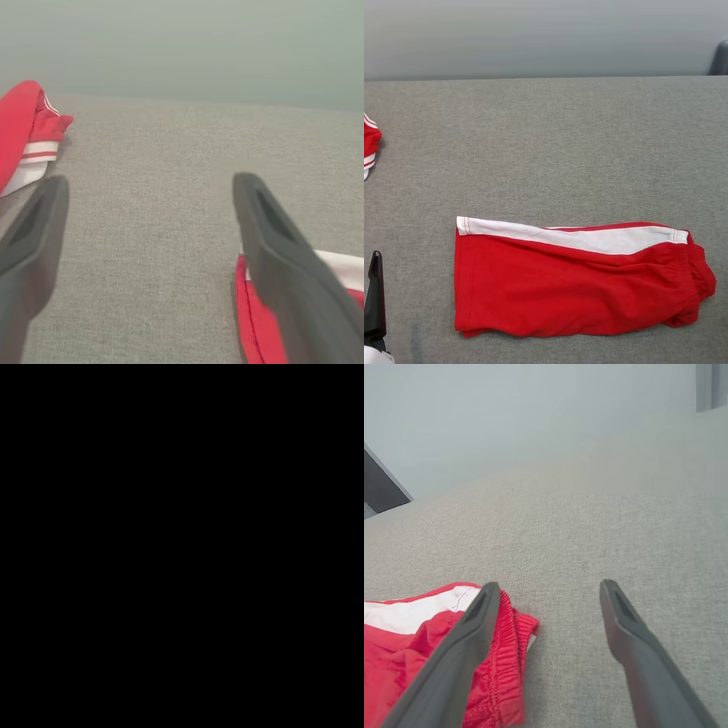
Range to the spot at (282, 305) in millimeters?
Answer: Roughly 78 millimetres.
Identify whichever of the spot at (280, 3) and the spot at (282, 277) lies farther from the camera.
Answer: The spot at (280, 3).
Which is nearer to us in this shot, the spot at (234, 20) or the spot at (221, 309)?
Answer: The spot at (221, 309).
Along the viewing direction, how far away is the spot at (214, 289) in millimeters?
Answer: Roughly 285 millimetres.
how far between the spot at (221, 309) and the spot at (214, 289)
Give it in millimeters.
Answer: Roughly 15 millimetres.
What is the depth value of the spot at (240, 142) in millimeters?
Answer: Roughly 440 millimetres.
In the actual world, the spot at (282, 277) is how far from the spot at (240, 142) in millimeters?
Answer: Roughly 368 millimetres.
